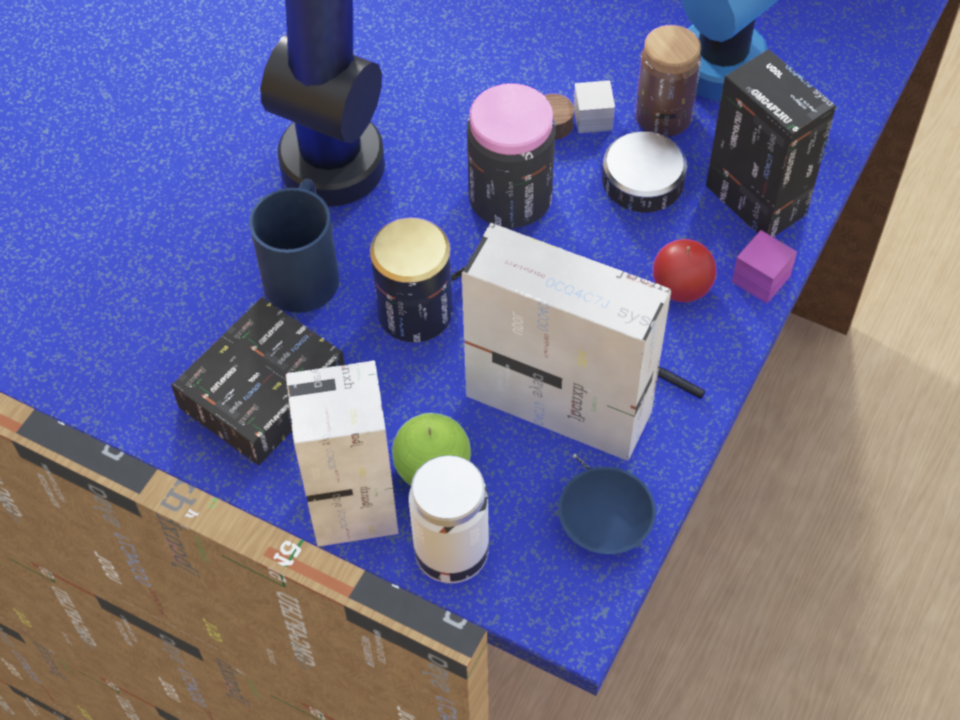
From the viewpoint of this photo, the jar @ (510, 155) is 1.50 meters away.
As far as I can tell, the can @ (412, 279) is 1.43 meters from the camera.
In camera coordinates, the box @ (343, 452) has a depth of 1.27 meters.
The cube @ (594, 107) is at a depth of 1.63 meters.
